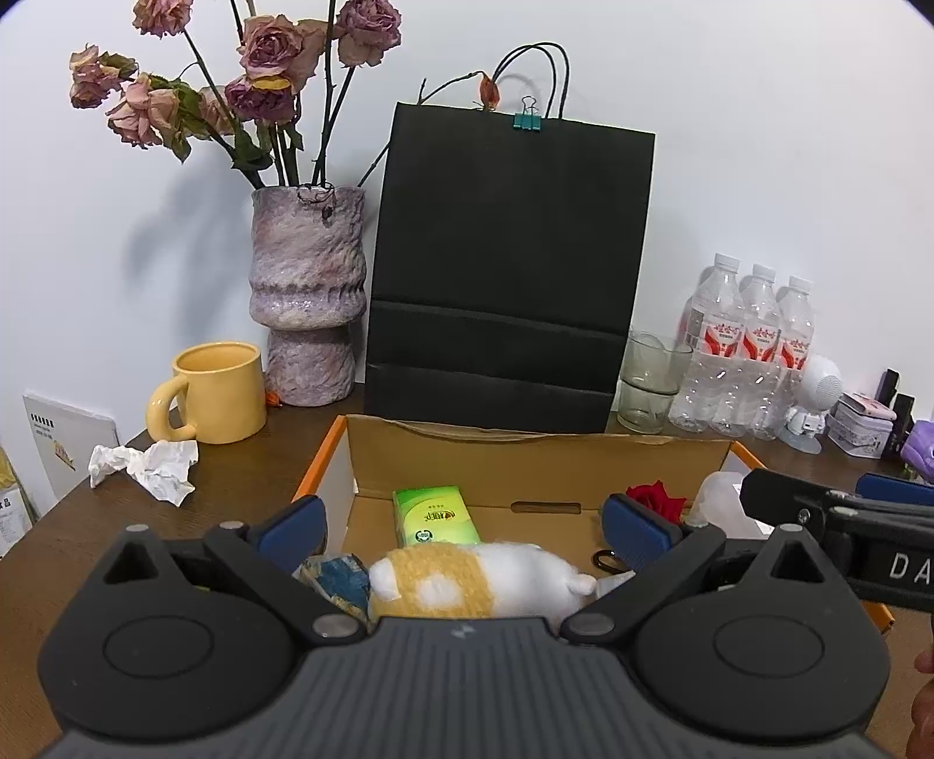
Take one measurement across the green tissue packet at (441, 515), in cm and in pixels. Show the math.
True size: about 5.1 cm
Edge pixels: (394, 519), (469, 514)
Size in pixels = sqrt((469 - 394)^2 + (519 - 514)^2) = 75 px
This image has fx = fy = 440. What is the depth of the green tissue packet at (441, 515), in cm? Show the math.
Distance from the camera = focal length * true size / size in pixels = 440 * 5.1 / 75 = 29.9 cm
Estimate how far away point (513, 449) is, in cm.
31.8
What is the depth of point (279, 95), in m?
0.270
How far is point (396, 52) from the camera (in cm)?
40.2
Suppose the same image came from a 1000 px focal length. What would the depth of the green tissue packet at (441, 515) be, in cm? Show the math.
Distance from the camera = focal length * true size / size in pixels = 1000 * 5.1 / 75 = 68.0 cm
